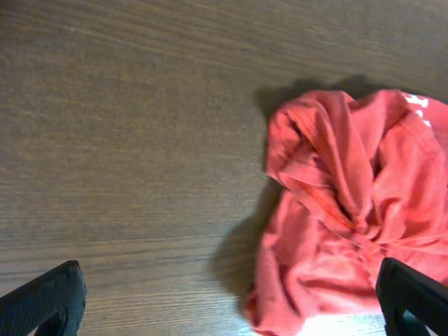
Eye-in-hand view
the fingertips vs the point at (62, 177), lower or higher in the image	lower
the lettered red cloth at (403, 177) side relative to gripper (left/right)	right
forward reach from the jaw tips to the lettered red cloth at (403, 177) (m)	0.18
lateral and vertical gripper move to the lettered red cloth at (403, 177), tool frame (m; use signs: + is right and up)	[0.16, -0.06]
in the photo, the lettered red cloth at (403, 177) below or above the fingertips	above
